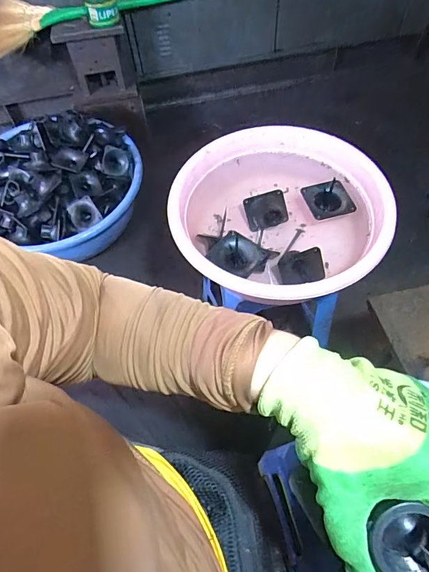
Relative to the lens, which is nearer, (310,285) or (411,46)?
(310,285)

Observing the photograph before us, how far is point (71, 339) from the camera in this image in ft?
0.886

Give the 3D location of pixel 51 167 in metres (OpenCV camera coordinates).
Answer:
(-0.513, -0.373, 1.232)

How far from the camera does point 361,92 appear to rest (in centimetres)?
189.2

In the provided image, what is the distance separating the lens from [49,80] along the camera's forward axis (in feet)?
5.192

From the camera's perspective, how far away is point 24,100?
5.396 ft

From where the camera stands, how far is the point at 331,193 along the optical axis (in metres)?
0.843

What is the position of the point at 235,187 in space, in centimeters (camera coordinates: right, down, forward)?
(4.9, -22.9, 91.1)

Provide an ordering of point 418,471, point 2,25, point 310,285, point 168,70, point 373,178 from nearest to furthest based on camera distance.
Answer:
point 418,471 < point 310,285 < point 373,178 < point 2,25 < point 168,70

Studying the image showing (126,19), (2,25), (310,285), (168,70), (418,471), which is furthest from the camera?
(168,70)

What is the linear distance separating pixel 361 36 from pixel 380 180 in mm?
1429

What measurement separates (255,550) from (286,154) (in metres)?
0.799

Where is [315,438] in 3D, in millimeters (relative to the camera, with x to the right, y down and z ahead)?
(58, 87, 224)

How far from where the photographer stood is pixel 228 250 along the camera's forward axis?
78.8cm

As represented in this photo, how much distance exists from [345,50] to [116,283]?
78.84 inches

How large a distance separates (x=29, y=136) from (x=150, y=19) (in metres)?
0.663

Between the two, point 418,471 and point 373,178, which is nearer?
point 418,471

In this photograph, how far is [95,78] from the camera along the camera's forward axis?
1.498m

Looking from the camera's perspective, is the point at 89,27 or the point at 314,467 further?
the point at 89,27

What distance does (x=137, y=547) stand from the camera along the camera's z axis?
0.190 meters

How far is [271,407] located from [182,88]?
6.020 feet

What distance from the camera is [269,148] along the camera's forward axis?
917 millimetres

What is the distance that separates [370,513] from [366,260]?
528 mm
